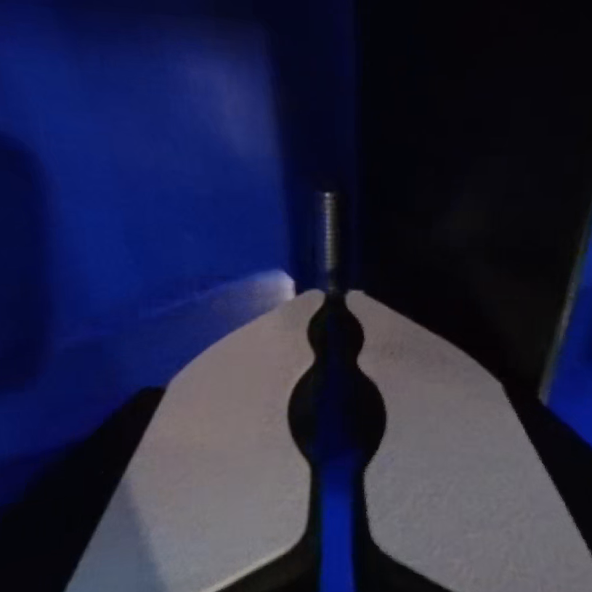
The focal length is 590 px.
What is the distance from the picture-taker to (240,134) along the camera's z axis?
135 millimetres

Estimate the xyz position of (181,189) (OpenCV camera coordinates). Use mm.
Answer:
(-25, -23, 138)

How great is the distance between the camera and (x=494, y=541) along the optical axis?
0.223 ft

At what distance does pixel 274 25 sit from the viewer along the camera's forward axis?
0.12 meters

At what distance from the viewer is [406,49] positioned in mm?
108

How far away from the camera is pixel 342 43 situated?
0.429 feet

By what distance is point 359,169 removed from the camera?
14.6 cm

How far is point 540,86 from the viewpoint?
0.08 meters

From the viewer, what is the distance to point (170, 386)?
98 mm

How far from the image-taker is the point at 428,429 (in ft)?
0.28
